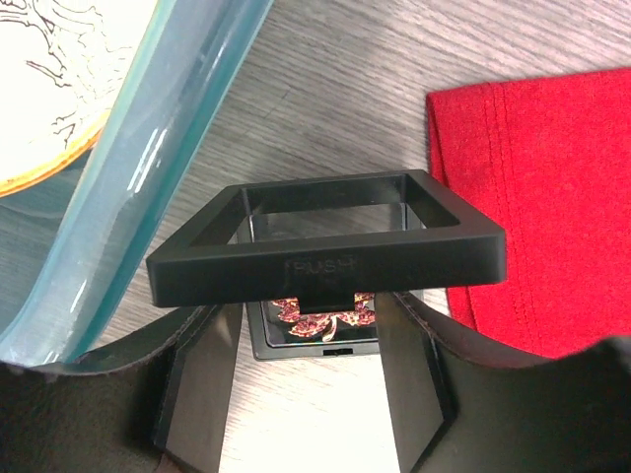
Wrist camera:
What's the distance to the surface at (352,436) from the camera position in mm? 182
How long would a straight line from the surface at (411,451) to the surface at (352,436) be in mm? 94
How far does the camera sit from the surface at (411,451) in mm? 97
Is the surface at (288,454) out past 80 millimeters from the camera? yes
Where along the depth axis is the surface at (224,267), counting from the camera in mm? 77
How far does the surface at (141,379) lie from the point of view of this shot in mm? 63
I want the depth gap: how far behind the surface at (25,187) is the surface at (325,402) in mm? 64
